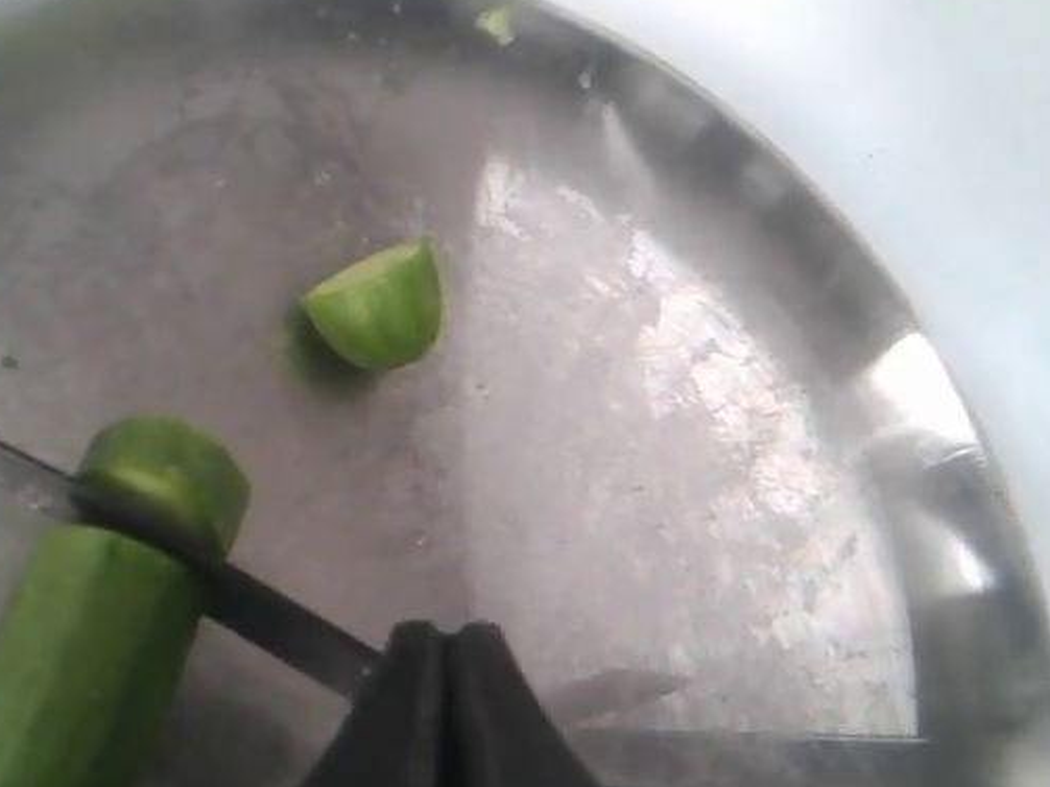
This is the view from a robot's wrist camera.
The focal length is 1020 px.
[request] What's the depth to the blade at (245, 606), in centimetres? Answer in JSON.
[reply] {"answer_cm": 14.8}
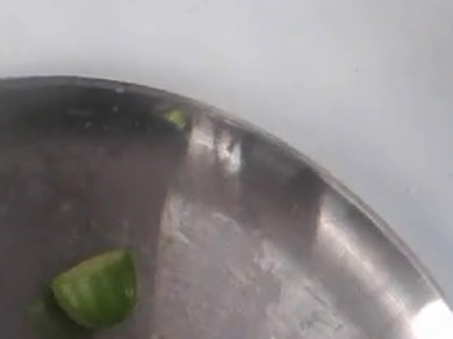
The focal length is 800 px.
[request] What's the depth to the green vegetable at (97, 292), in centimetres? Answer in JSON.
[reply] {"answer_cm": 20.9}
